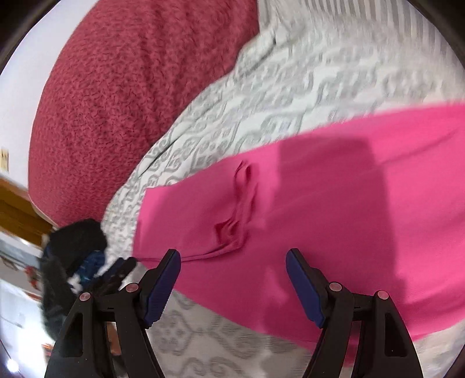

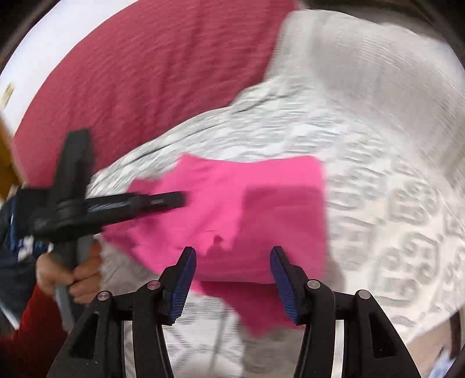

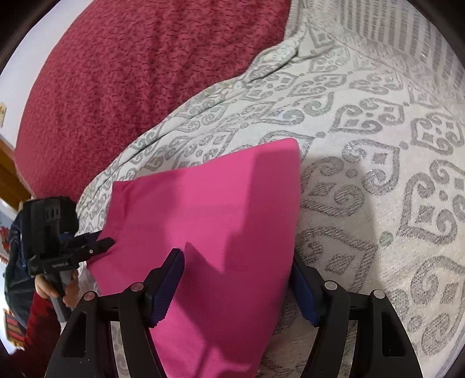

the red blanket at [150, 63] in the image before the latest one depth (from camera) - 33.3cm
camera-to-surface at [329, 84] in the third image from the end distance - 17.9cm
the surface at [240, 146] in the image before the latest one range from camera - 35.8cm
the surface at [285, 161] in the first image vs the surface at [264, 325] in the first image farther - The surface at [285, 161] in the first image
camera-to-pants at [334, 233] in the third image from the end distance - 11.7cm
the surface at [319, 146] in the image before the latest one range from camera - 28.2cm
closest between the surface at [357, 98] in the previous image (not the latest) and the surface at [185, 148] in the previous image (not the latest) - The surface at [357, 98] in the previous image (not the latest)
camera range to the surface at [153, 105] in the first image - 36.2cm
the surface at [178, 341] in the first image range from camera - 15.9cm
